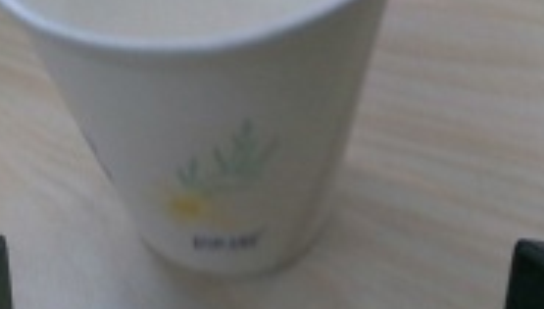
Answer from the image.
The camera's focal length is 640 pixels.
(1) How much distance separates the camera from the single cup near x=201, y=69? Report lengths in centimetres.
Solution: Depth: 9.4 cm.
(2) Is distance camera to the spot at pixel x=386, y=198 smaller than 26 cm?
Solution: Yep.
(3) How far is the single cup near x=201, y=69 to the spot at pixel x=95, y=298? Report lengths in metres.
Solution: I get 0.079 m.
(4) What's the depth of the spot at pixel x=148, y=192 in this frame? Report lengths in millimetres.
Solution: That's 126 mm.
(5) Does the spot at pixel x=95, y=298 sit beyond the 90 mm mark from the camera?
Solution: Yep.
